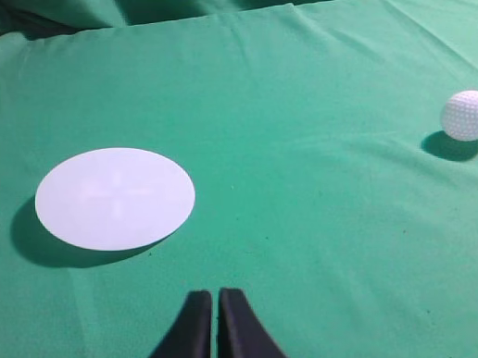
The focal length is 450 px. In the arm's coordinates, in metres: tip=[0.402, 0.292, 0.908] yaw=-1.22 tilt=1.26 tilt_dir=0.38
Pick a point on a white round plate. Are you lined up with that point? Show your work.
White round plate: at (114, 198)
Spot straight below the gripper: below the image
Offset right in the image ≈ -0.085 m
Offset up in the image ≈ 0.199 m
Image right, in the arm's axes = (cos(yaw), sin(yaw)) = (cos(-1.22), sin(-1.22)) = (0.344, -0.939)
Image up, in the arm's axes = (-sin(yaw), cos(yaw)) = (0.939, 0.344)
Move = offset right × image right + offset up × image up = -0.085 × (0.344, -0.939) + 0.199 × (0.939, 0.344) = (0.158, 0.148) m
Goal = tip + move = (0.402, 0.292) + (0.158, 0.148) = (0.560, 0.440) m
Distance to move = √(0.158² + 0.148²) = 0.216 m
Lined up (within 0.02 m)? 0.216 ≥ 0.02, so no
